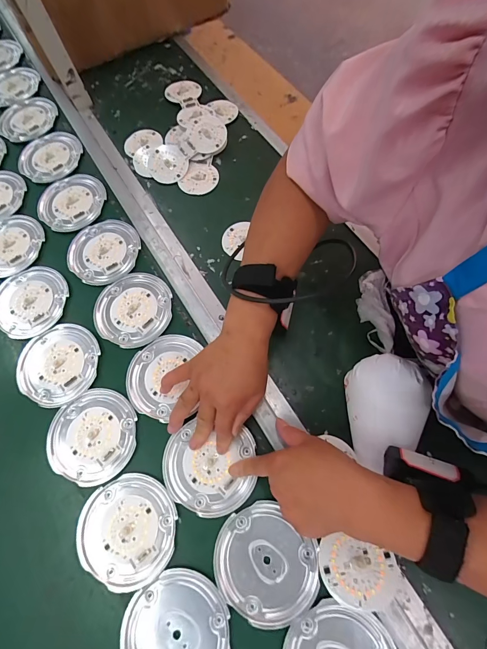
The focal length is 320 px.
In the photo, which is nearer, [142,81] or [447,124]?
[447,124]

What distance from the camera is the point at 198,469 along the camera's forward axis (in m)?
0.362

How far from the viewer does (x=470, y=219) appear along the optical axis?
0.198m

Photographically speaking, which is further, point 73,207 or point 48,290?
point 73,207

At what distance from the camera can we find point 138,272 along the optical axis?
1.480ft

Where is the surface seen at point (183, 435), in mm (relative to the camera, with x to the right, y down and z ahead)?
(-71, 131, 377)

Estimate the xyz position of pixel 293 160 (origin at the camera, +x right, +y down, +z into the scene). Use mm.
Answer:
(45, -150, 292)

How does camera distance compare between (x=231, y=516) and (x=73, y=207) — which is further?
(x=73, y=207)

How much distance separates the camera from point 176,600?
32.4 centimetres

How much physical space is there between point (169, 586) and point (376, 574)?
20.5 cm

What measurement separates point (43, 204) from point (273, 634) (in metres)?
0.614

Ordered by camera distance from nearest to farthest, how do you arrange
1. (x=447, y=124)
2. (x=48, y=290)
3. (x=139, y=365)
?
(x=447, y=124)
(x=139, y=365)
(x=48, y=290)

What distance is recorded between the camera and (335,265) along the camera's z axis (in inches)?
17.31

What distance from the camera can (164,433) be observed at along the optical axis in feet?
1.241

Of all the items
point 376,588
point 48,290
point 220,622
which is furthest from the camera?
point 48,290

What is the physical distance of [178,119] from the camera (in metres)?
0.540

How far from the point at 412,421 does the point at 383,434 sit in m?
0.033

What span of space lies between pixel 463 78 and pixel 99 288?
1.419 feet

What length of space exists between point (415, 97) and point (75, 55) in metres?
0.692

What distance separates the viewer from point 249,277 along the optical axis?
32.0 cm

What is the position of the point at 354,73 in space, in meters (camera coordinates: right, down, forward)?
(0.084, -0.190, 0.243)

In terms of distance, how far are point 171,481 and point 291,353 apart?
0.664 ft

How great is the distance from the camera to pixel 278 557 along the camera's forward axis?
1.081 feet
